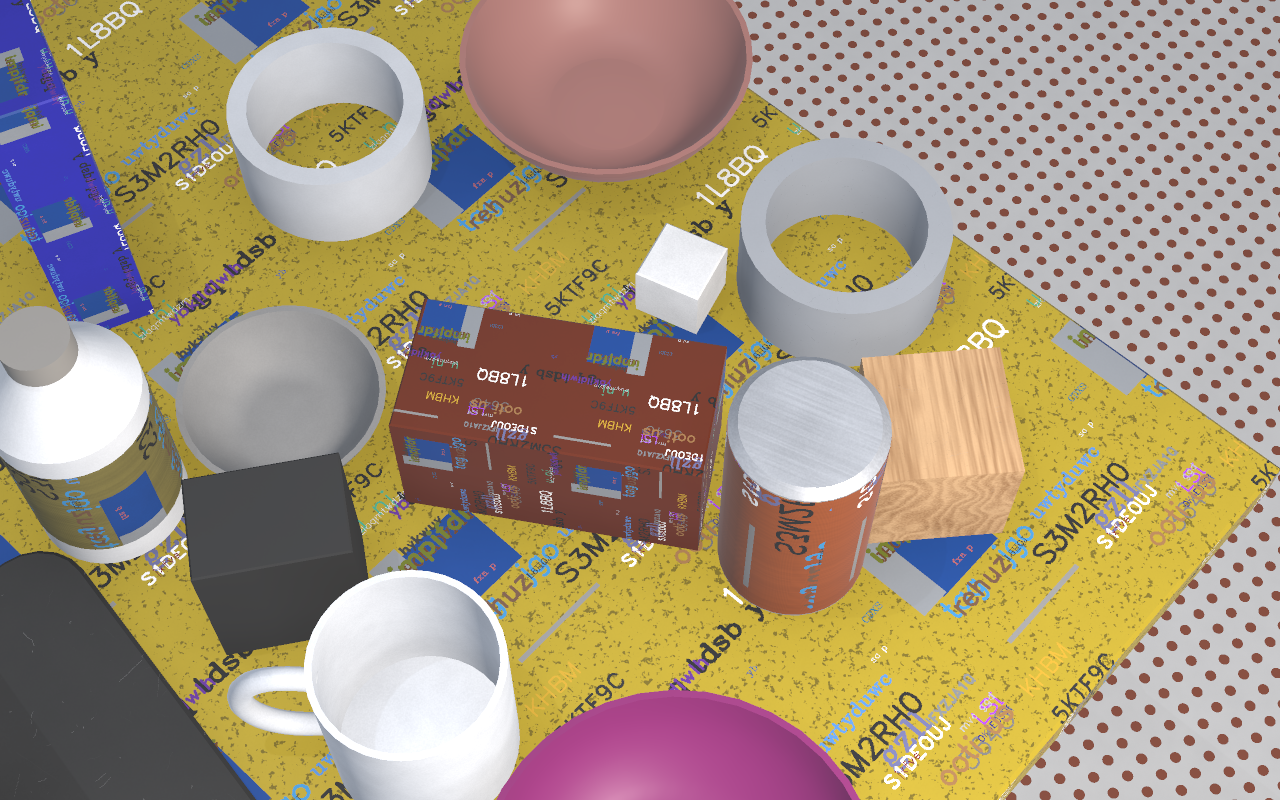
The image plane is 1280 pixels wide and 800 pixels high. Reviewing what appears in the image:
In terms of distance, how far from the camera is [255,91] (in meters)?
0.97

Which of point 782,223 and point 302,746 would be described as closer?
point 302,746

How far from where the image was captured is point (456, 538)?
90.3 cm

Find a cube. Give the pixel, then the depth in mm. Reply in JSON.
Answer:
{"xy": [681, 278], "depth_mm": 932}

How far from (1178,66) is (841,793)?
1.59 meters

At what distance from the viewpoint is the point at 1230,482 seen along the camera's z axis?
3.008ft

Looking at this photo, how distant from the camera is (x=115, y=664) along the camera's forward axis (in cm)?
86.3

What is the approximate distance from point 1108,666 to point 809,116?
1.37 m

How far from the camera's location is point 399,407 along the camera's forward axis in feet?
2.79

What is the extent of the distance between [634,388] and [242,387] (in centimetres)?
20.1

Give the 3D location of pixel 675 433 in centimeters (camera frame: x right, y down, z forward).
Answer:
(1.5, 1.4, 84.5)

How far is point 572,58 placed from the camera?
1.03 meters

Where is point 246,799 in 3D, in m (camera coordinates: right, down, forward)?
(-0.165, 0.167, 0.833)

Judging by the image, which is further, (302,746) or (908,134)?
(908,134)

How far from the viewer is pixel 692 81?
40.10 inches

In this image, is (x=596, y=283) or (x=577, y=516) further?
(x=596, y=283)

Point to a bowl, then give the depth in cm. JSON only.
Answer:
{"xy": [605, 80], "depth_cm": 102.5}

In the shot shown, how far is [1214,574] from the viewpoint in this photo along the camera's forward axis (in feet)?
6.27

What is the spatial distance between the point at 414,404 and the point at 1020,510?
0.922ft
